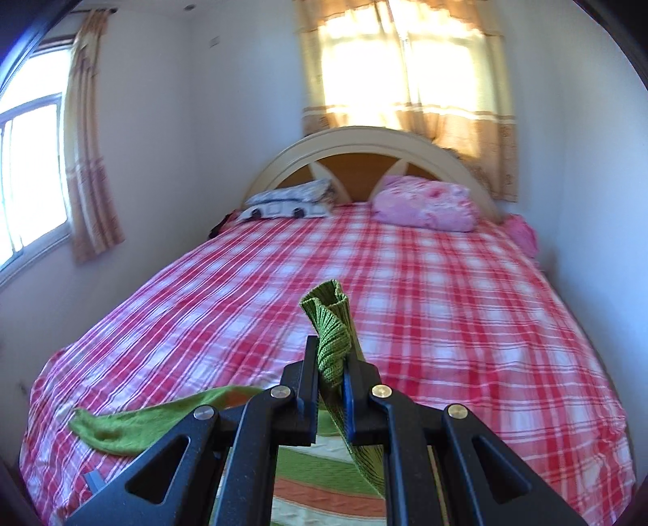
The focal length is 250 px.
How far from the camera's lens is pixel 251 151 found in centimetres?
170.7

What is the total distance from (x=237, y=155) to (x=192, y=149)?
20.45 inches

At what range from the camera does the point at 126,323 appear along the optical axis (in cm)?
62.9

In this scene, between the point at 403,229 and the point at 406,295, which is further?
the point at 403,229

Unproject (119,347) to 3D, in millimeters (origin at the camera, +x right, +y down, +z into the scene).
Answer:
(-612, 205, 527)

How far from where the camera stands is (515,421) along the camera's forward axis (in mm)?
297

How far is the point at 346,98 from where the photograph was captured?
4.371ft

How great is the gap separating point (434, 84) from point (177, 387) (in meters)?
1.945

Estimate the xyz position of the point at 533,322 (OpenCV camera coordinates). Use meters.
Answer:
(0.574, 0.120, 0.500)

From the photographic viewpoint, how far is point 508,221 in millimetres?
1286

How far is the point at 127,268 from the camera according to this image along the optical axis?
133.3 centimetres

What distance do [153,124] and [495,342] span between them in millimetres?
2343

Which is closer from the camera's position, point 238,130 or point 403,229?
point 403,229

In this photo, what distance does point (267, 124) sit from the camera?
1.576 metres

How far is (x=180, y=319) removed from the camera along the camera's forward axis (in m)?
0.646

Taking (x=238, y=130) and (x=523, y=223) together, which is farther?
(x=238, y=130)

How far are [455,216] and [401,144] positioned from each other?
63.4 centimetres
